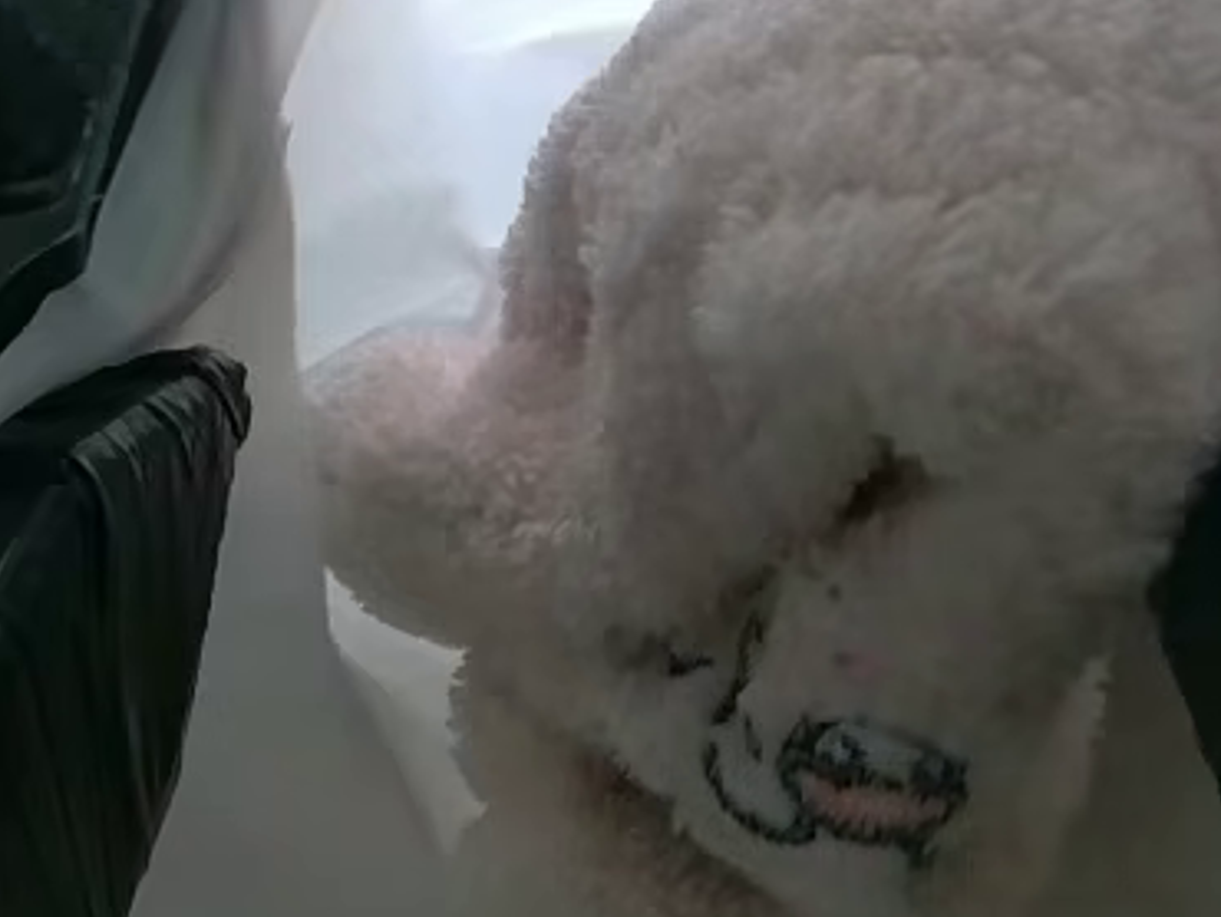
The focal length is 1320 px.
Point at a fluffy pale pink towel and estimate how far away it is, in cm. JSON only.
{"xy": [948, 308], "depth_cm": 7.0}
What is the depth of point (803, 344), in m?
0.07
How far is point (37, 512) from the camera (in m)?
0.07
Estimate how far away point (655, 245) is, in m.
0.08
